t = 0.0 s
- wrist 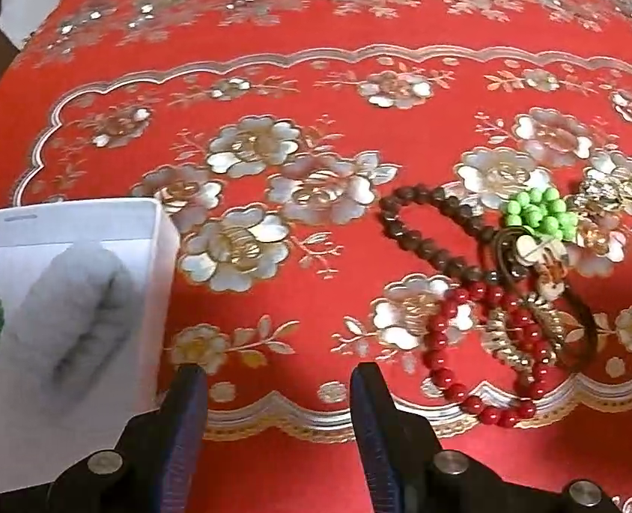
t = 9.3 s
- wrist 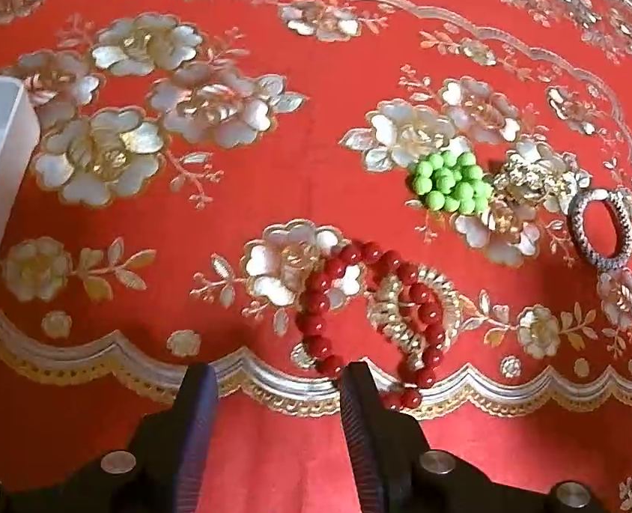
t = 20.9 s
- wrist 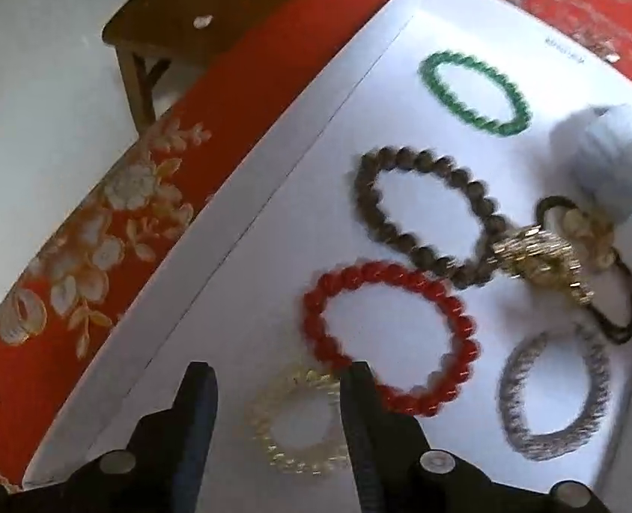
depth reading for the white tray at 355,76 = 22.2 cm.
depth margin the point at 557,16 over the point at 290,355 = 13.9 cm.
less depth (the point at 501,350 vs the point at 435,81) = The point at 501,350.
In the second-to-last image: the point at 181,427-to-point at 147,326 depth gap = 7.8 cm.
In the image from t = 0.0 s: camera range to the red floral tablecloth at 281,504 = 18.2 cm.
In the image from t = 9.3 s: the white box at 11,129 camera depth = 15.0 cm.
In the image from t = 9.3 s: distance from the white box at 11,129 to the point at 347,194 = 15.2 cm.
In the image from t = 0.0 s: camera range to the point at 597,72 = 31.1 cm.
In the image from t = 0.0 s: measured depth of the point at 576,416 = 18.9 cm.
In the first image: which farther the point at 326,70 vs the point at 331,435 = The point at 326,70.
